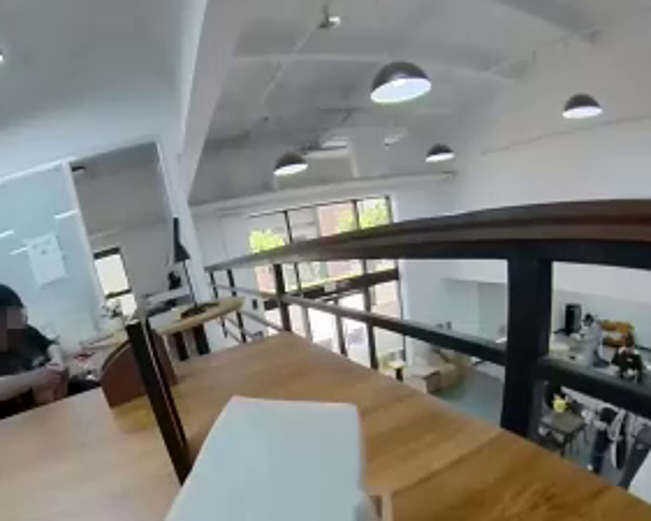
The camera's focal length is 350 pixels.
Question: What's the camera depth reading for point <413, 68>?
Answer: 10 ft

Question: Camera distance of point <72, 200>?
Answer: 10 ft

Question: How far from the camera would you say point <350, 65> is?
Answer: 17 ft

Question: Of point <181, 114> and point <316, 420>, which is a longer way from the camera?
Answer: point <181, 114>

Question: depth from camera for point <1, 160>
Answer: 9 ft

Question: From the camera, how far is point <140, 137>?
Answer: 11 ft

